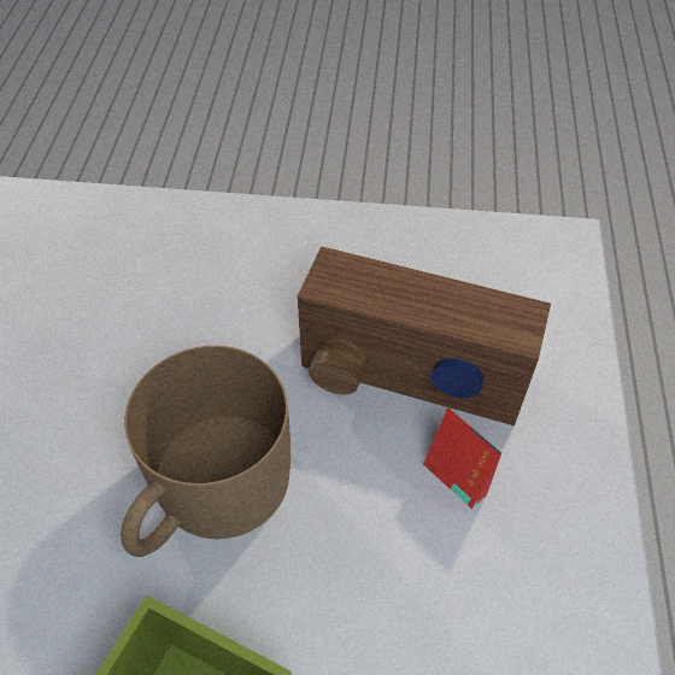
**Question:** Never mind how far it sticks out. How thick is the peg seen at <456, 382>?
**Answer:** approx. 1.3 inches

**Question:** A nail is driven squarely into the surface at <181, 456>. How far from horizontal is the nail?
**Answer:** approx. 90 degrees

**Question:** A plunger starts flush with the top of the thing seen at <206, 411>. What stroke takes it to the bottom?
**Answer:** approx. 3.1 inches

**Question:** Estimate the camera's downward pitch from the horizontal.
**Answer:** approx. 53 degrees

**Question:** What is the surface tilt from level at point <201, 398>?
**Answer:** approx. 87 degrees

